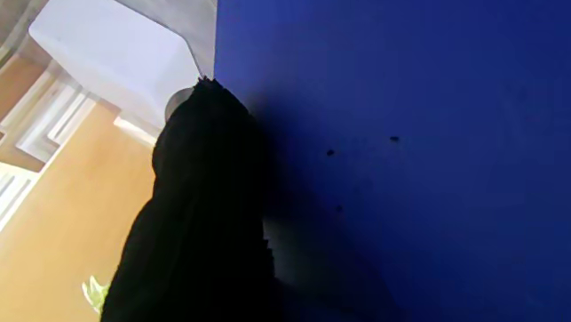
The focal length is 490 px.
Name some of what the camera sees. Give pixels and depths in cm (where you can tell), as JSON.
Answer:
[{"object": "small white block", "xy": [110, 63], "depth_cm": 21.1}, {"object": "flat blue scraper", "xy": [444, 147]}]

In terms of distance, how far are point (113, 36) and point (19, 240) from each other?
0.294 meters

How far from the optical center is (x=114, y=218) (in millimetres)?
474

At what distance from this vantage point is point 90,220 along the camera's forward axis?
46.4 centimetres

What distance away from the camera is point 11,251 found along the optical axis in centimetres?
42.9

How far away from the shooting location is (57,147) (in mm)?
474

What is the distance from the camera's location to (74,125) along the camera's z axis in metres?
0.487

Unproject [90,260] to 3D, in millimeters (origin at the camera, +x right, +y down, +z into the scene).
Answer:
(-173, 90, 453)

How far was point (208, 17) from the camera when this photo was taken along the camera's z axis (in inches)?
7.16

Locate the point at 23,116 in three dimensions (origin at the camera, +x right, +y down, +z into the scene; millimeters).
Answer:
(-232, -38, 470)

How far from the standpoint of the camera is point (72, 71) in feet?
0.773

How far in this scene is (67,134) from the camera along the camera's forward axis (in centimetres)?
48.1
